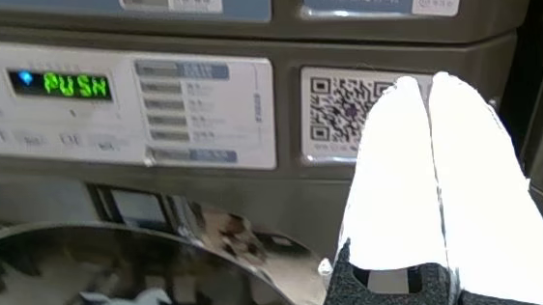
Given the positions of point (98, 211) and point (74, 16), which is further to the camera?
point (98, 211)

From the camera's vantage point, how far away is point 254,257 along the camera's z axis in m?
0.599

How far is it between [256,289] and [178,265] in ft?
0.258

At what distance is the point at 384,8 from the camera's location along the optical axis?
1.300 feet

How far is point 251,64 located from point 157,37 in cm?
6.3

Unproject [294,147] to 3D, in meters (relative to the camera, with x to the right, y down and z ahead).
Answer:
(0.019, -0.005, 0.487)

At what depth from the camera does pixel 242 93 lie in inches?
17.88

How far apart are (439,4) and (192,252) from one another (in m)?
0.339

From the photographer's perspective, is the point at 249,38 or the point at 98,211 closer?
the point at 249,38

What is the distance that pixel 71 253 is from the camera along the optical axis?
25.15 inches

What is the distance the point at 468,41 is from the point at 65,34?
0.876ft

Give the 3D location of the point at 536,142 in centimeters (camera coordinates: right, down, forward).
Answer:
(20.7, -0.8, 46.8)

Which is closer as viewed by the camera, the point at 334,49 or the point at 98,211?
the point at 334,49

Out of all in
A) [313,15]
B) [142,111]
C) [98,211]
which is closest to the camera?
[313,15]

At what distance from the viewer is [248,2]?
401 mm

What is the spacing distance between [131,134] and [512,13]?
29.0 cm

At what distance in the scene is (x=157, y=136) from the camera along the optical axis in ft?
1.611

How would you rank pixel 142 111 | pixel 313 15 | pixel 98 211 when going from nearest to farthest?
pixel 313 15
pixel 142 111
pixel 98 211

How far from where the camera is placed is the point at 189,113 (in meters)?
0.472

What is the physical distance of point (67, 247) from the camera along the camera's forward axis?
634 millimetres

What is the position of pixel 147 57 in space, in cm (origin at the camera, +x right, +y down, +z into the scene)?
(-8.2, -6.5, 44.2)

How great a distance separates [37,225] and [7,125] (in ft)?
0.436

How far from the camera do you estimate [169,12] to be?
0.412 meters
